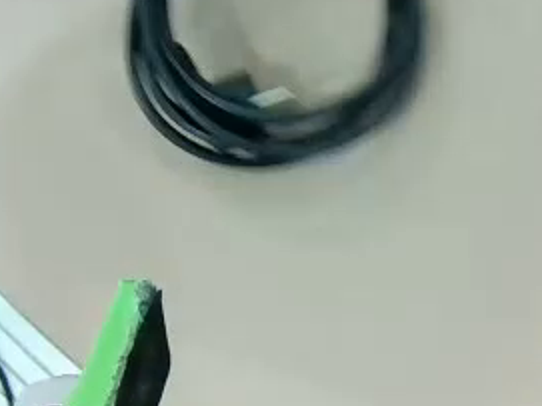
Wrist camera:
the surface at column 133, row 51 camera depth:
34.9 cm.
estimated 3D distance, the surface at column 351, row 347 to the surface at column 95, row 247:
16.0 cm.
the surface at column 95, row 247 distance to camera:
41.4 cm.
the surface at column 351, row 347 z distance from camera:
35.5 cm.
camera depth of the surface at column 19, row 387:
64.6 cm.
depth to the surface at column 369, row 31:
34.1 cm.
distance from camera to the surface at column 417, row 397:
34.4 cm.
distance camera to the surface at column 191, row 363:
39.3 cm.
